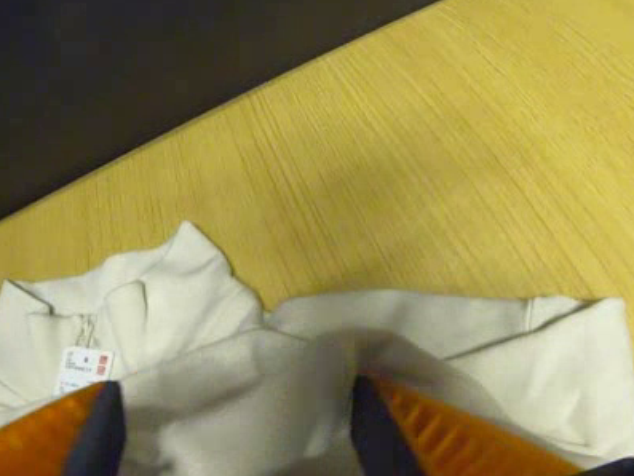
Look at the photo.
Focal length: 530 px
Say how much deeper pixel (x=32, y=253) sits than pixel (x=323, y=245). Estimated 5.7 cm.
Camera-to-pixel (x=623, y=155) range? Maybe 23.9 cm.
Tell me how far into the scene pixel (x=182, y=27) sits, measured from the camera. 25.8 cm from the camera.
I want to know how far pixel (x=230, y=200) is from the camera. Approximately 30.5 cm.
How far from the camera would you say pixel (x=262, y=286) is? Looks like 27.4 cm.
